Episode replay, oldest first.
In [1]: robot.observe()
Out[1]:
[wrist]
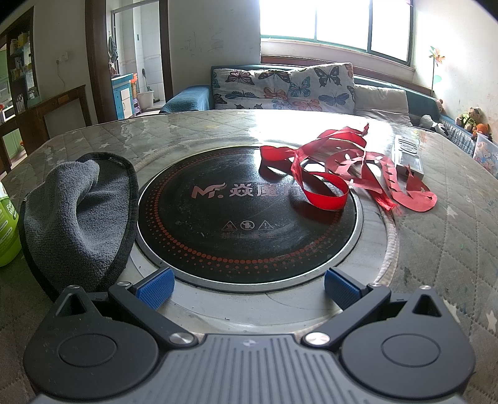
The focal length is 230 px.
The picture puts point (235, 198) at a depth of 0.239 meters.
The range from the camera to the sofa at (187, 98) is 1.272 meters.
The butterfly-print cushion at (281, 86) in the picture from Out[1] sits 1.624 meters from the camera.
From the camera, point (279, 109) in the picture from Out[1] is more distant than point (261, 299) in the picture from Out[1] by 1.516 meters.
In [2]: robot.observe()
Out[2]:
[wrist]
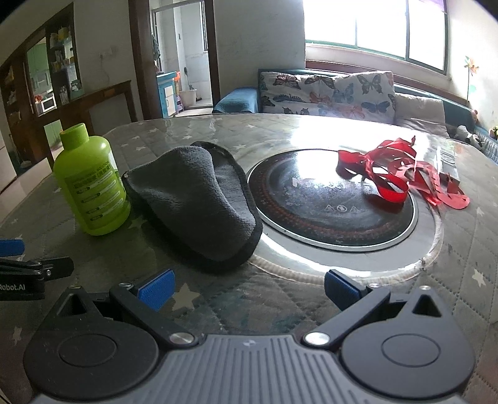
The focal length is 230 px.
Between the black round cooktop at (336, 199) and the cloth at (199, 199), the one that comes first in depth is the cloth.
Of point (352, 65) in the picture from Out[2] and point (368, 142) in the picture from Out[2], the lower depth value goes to point (368, 142) in the picture from Out[2].
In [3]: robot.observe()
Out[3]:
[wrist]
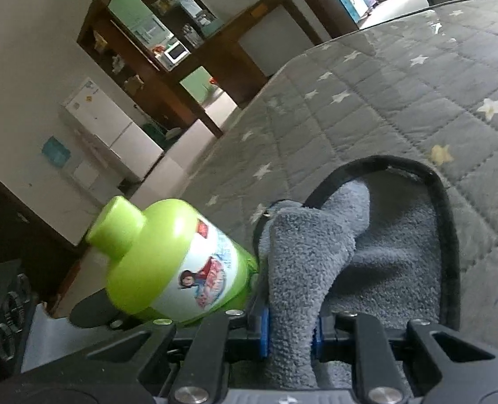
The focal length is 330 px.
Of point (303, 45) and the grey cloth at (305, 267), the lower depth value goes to the grey cloth at (305, 267).
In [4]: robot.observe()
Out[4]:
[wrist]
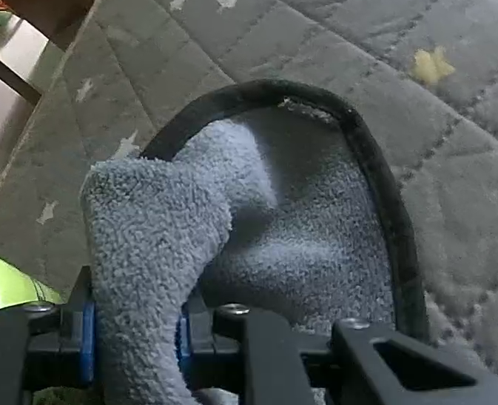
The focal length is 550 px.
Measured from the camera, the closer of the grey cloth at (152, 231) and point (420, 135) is the grey cloth at (152, 231).
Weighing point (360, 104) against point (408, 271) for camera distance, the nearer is point (408, 271).
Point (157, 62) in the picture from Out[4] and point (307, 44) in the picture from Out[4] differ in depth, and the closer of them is point (307, 44) in the picture from Out[4].
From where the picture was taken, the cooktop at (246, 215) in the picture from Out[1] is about 0.218 meters away.
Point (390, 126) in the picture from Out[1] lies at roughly 0.480 meters from the camera.
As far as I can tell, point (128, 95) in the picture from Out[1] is 2.837 meters from the camera.
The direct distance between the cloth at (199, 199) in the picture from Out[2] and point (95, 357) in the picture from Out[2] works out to 0.170 meters.
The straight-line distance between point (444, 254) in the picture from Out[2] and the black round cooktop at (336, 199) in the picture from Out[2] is 0.153 meters.
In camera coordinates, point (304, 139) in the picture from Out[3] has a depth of 0.361 meters.
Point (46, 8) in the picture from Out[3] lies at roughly 3.090 meters from the camera.
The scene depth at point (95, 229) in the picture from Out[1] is 0.184 meters.
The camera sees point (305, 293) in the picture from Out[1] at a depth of 0.153 meters.
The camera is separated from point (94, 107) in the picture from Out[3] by 3.812 meters.
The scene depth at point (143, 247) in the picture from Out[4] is 0.117 meters.
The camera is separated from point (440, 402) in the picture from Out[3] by 0.044 meters.
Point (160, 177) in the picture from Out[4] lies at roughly 0.132 meters from the camera.
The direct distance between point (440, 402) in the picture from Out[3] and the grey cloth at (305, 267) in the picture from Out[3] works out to 0.079 meters.
